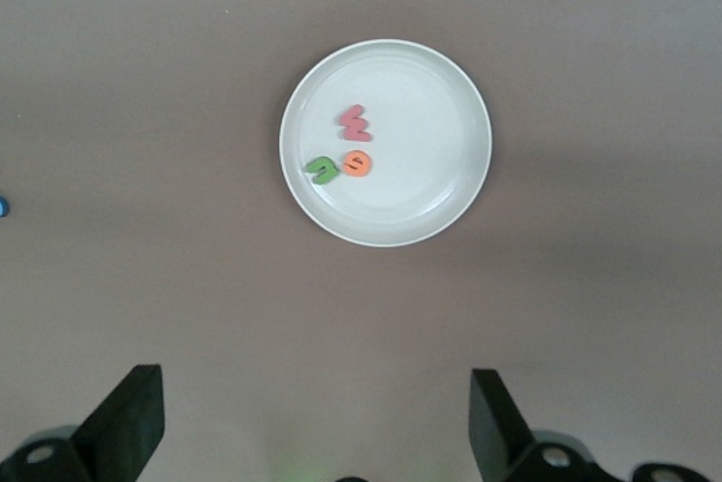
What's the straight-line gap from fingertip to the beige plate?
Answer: 37.0 cm.
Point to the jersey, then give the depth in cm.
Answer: Not in view.
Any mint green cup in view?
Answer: No.
